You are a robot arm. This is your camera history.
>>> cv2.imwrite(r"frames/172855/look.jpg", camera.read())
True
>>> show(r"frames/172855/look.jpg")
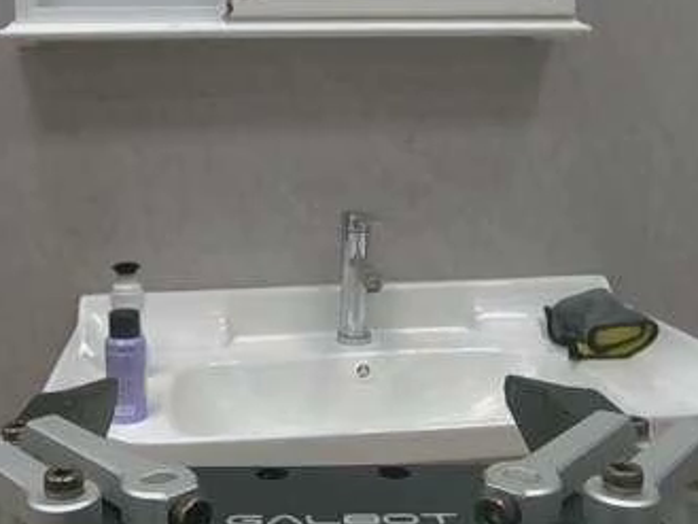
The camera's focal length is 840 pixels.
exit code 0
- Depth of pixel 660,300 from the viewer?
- 1.38 m or so.
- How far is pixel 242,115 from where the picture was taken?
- The depth is 1.19 m.
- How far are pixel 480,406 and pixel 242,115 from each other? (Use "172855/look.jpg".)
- Straight line: 0.53 m.
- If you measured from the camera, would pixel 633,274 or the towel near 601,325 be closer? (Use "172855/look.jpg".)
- The towel near 601,325, I think.
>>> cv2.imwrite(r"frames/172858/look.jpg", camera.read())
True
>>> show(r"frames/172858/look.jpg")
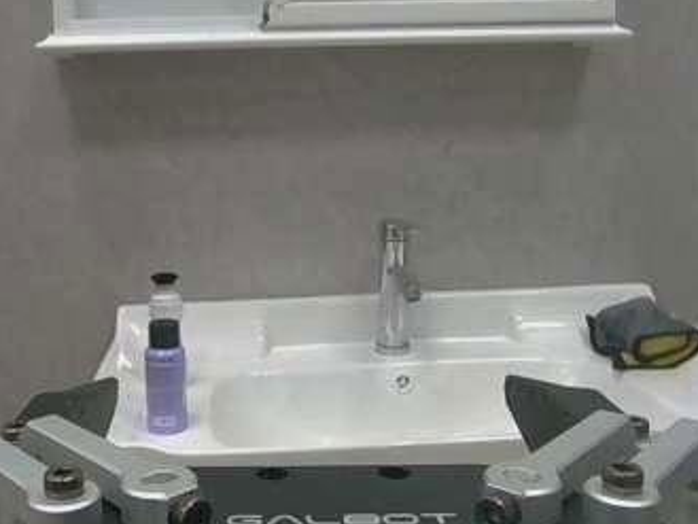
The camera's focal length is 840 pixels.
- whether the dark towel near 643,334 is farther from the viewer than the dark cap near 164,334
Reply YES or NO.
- YES
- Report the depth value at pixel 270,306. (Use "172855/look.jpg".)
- Maybe 1.23 m.
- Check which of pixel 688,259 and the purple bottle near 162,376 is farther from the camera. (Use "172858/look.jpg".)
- Pixel 688,259 is the more distant one.
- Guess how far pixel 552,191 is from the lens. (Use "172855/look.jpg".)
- Around 1.31 m.
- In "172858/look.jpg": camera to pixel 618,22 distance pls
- 1.25 m.
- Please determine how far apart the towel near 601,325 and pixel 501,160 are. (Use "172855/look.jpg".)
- Just about 0.29 m.
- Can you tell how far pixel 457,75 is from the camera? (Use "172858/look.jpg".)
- That's 1.22 m.
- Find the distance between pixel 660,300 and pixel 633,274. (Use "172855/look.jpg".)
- I'd say 0.07 m.
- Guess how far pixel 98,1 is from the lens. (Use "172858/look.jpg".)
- Estimated at 1.12 m.
